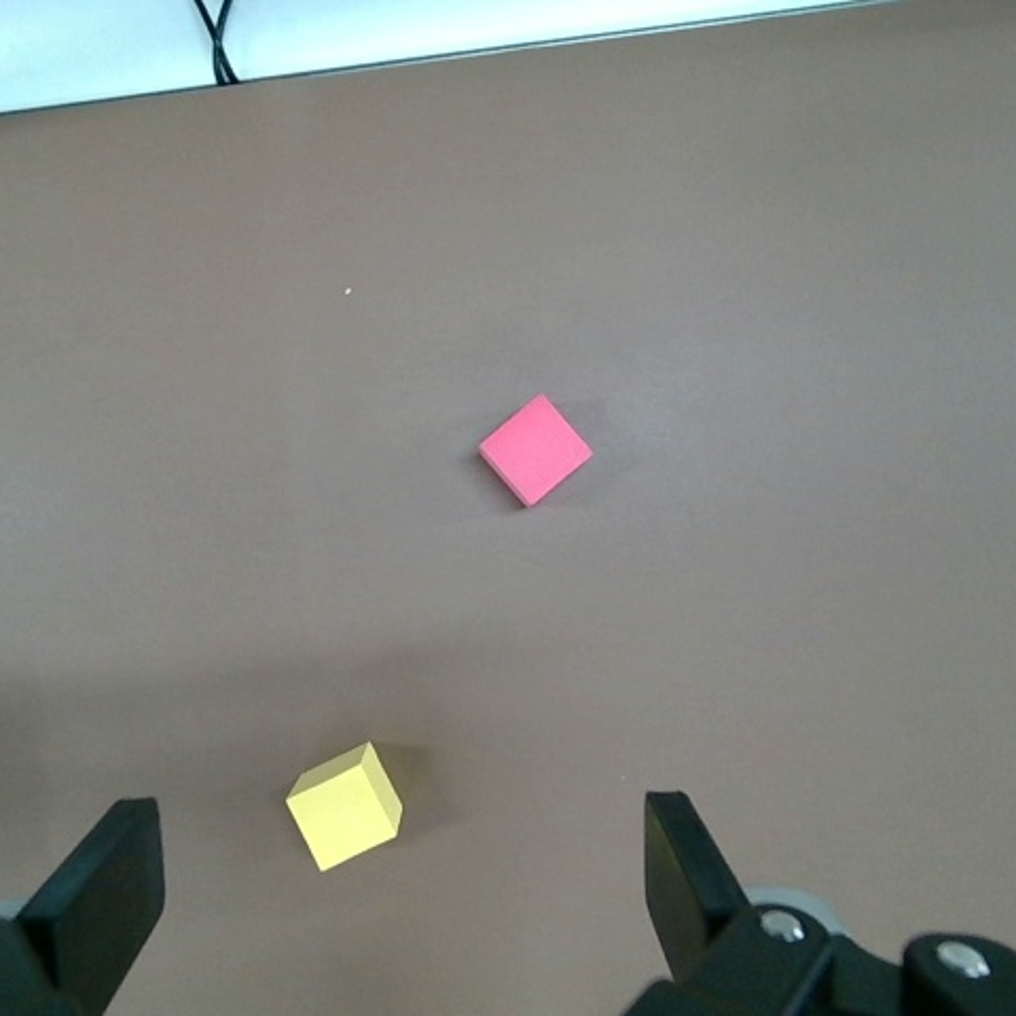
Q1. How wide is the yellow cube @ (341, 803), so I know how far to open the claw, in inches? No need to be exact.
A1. 3 inches

